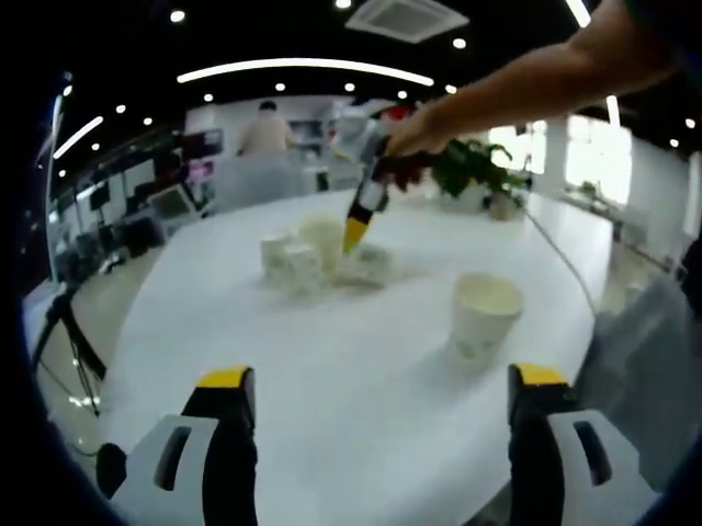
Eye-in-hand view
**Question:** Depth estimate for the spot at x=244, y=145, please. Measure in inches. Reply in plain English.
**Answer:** The spot at x=244, y=145 appears at a camera distance of 73.3in.

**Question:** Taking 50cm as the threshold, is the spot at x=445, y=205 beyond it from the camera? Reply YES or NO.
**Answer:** YES

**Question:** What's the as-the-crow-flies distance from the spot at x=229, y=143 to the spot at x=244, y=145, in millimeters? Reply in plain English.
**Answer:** Taking depth into account, the spot at x=229, y=143 and the spot at x=244, y=145 are 2715mm apart.

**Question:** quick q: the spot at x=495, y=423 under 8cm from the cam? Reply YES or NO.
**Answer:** NO

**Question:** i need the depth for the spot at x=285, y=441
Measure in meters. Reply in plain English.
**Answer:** From the lens, the spot at x=285, y=441 is about 0.154m away.

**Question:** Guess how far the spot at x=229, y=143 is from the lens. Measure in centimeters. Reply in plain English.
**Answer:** The spot at x=229, y=143 appears at a camera distance of 358.5cm.

